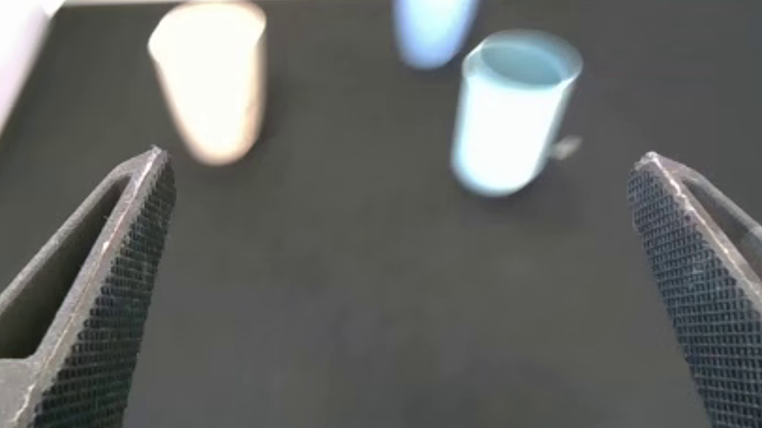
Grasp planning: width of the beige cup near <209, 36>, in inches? About 3.1 in
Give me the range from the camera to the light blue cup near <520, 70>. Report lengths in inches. About 18.0 in
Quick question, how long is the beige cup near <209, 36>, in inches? About 4.9 in
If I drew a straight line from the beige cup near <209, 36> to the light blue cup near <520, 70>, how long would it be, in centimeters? About 24.0 cm
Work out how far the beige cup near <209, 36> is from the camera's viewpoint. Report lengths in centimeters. About 47.1 cm
